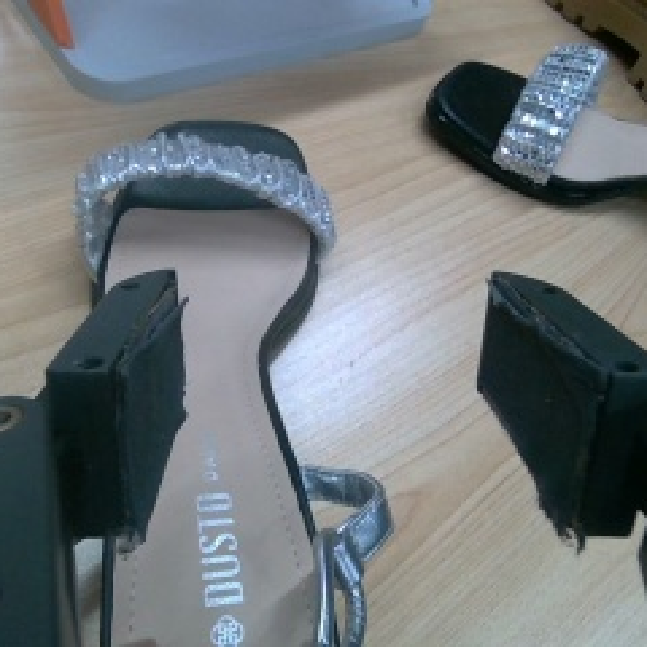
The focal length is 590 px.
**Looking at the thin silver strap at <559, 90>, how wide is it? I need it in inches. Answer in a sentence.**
The thin silver strap at <559, 90> measures 1.2 in across.

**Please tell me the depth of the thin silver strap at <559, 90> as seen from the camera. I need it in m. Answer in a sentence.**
The estimated depth of the thin silver strap at <559, 90> from the camera is 0.298 m.

